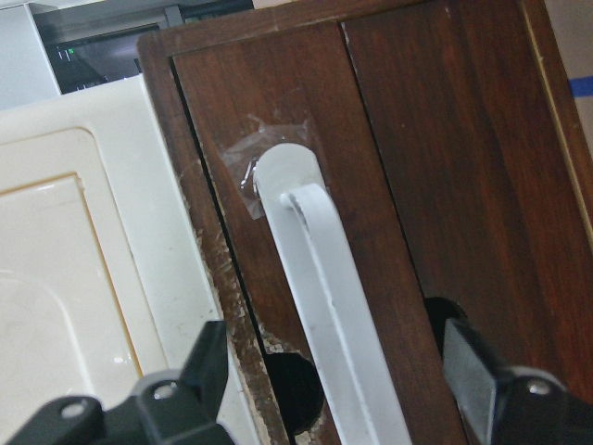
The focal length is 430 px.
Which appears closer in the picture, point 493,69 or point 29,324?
point 29,324

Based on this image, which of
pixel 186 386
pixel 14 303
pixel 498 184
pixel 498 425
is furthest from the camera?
pixel 498 184

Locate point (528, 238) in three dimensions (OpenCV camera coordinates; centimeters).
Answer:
(11.4, 0.9, 22.1)

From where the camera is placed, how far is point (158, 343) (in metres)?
0.190

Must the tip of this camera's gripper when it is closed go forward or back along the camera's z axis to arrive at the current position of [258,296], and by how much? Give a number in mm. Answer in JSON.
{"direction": "forward", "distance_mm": 33}

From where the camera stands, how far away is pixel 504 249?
8.58 inches

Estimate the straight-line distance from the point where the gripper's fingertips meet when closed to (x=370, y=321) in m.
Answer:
0.016

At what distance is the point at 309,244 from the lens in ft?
0.542

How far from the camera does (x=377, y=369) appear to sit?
0.544ft

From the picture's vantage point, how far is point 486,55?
220 millimetres

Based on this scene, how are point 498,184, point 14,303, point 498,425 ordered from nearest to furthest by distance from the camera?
1. point 498,425
2. point 14,303
3. point 498,184

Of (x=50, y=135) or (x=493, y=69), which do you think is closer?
(x=50, y=135)

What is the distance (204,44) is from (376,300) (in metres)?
0.140

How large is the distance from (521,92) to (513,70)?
0.038 feet

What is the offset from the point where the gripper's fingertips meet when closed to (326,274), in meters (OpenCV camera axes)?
(-0.003, -0.018, 0.004)

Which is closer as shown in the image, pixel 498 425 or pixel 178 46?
pixel 498 425

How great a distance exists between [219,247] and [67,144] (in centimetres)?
7.8

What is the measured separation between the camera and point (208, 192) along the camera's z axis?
18.9 cm

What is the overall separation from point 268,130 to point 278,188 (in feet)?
0.091

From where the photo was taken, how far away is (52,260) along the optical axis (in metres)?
0.183

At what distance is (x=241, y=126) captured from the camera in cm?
19.4

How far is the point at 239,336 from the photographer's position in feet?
0.620

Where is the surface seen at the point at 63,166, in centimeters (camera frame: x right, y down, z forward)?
(-10.3, -2.3, 18.4)

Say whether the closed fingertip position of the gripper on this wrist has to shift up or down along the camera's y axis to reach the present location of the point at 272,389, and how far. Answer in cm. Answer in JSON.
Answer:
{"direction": "down", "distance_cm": 3.6}

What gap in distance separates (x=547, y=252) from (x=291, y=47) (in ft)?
0.538

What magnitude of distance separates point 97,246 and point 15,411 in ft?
0.250

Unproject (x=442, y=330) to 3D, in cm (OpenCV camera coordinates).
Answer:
(6.7, 5.3, 21.1)
